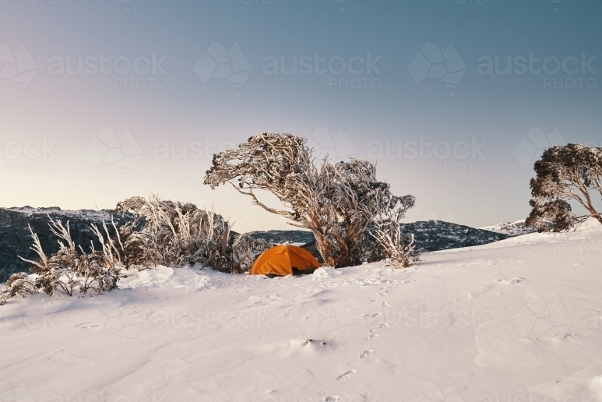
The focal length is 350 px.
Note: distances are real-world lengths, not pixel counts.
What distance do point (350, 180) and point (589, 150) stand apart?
583 inches

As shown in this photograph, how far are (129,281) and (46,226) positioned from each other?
36.4 m

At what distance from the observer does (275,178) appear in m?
12.5

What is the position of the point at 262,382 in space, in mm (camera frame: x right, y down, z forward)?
(-266, 1219, 2414)

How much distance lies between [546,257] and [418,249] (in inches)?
112

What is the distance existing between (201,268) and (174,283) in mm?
2849

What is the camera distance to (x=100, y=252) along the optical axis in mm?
8571

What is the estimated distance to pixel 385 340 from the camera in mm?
3099

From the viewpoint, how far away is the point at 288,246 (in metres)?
10.5

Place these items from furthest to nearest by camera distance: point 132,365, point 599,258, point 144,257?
point 144,257
point 599,258
point 132,365

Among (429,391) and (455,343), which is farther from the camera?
(455,343)

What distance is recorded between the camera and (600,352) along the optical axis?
8.58ft

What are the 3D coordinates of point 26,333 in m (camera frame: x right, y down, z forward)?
(-3.25, 1.57, 4.02)

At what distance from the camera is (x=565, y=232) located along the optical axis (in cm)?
1797

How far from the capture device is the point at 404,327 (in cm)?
339

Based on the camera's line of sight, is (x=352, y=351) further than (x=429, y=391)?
Yes

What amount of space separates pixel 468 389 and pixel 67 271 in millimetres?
6371

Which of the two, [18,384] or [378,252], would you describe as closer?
[18,384]

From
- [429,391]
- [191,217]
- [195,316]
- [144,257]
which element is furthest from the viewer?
[191,217]

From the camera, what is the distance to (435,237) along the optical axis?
3608 centimetres

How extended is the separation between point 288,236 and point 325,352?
32.9m

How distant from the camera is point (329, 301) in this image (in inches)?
189

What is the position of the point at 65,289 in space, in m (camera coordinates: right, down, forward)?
(-3.82, 1.43, 5.51)
